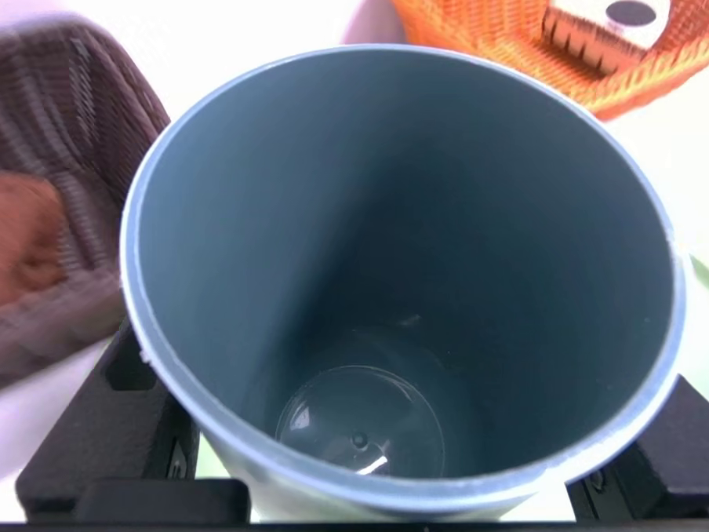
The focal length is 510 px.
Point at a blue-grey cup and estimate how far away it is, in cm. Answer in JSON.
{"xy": [399, 282], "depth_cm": 14.3}
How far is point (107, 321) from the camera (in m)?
0.25
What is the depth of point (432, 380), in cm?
15.9
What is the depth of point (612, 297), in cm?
8.3
